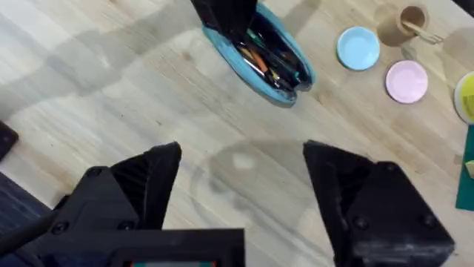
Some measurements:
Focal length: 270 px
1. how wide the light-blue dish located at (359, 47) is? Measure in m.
0.081
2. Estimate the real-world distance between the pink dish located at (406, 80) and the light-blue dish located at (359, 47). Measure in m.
0.109
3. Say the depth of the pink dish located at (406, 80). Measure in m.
0.506
